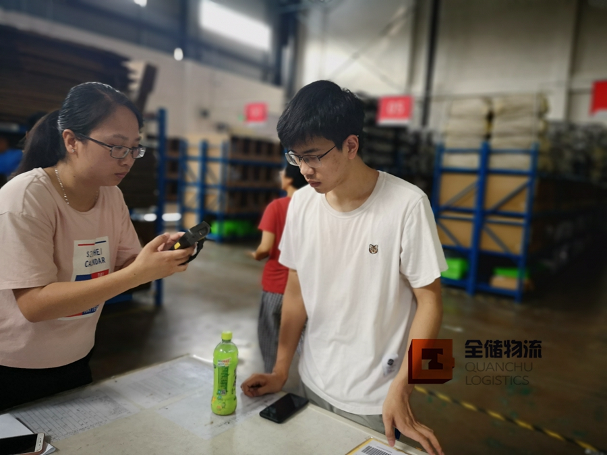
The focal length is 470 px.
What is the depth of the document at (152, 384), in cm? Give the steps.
Edges: (119, 393), (212, 366)
Real size ≈ 30.3 cm
Size in the image = √((212 - 119)² + (393 - 366)²) = 97 px
Distance = focal length × real size / size in the image = 470 × 30.3 / 97 = 146.8 cm
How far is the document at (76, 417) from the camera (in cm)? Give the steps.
Edges: (13, 414), (137, 408)
Real size ≈ 32.1 cm
Size in the image = √((137 - 13)² + (414 - 408)²) = 124 px
Distance = focal length × real size / size in the image = 470 × 32.1 / 124 = 121.7 cm
